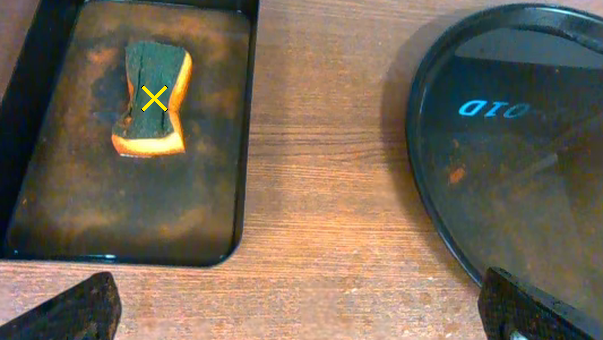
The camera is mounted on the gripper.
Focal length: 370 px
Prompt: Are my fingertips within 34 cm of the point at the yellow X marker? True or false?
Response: true

